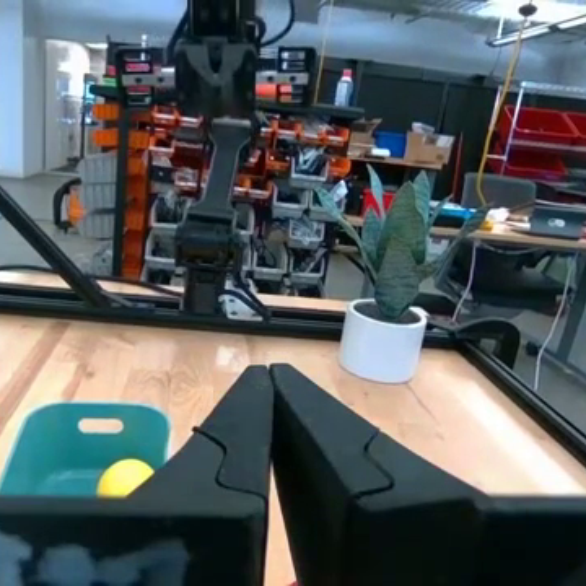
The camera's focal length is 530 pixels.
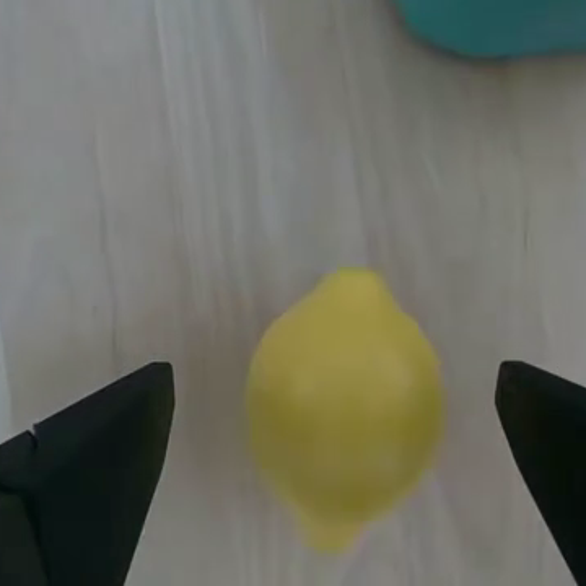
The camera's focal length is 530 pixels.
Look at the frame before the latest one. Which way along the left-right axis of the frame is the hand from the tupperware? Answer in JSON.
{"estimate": "right"}
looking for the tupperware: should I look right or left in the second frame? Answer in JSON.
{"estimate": "right"}
